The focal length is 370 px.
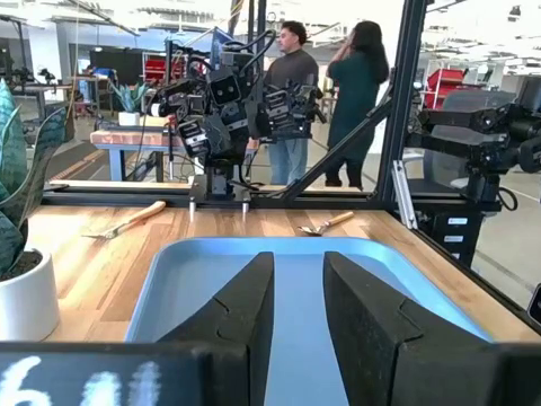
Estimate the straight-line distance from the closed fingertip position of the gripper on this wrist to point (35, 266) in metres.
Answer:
0.355

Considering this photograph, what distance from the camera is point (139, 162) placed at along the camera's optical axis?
212.4cm

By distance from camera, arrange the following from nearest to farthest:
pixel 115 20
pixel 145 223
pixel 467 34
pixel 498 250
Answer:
pixel 145 223 < pixel 498 250 < pixel 467 34 < pixel 115 20

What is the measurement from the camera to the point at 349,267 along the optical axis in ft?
0.306

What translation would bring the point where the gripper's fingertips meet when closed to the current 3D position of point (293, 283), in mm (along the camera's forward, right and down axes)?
(381, 21, 88)

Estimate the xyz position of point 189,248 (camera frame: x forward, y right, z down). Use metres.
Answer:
(0.547, -0.121, 0.069)

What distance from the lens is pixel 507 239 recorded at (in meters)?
3.094

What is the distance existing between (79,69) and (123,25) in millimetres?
730

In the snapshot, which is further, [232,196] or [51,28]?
[51,28]

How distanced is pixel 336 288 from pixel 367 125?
0.714 meters

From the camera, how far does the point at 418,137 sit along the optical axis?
86.7 cm

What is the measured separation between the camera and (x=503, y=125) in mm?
784

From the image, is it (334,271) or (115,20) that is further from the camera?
(115,20)

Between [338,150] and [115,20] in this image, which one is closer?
[338,150]

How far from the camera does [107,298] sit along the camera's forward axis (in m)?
0.435

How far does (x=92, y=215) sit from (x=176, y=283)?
307mm

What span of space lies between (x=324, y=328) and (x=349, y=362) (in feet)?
1.108

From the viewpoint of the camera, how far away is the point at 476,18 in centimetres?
377.8

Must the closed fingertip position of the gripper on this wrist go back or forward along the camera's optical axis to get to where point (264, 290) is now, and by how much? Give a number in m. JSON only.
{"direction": "back", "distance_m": 0.031}

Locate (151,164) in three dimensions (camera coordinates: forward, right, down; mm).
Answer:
(2630, -857, -280)

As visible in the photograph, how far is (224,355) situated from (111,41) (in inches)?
196.83

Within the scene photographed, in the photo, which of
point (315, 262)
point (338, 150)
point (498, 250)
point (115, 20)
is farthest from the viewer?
point (115, 20)

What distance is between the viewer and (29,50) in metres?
4.157

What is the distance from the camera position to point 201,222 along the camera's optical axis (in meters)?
0.683

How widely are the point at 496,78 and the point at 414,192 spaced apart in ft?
13.658

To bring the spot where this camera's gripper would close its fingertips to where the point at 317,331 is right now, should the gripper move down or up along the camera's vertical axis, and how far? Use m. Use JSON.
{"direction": "down", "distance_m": 0.119}

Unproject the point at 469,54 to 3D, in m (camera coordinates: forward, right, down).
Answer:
(3.957, 2.165, -1.613)
